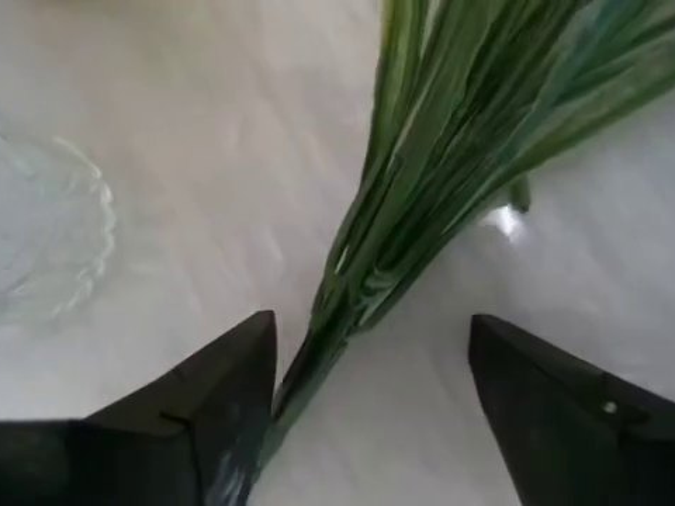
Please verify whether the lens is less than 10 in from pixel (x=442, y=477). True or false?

true

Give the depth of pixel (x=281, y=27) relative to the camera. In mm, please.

126

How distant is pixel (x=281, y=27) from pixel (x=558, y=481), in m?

0.124

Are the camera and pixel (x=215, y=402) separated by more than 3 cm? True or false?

true

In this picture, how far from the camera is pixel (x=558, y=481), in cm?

7.1

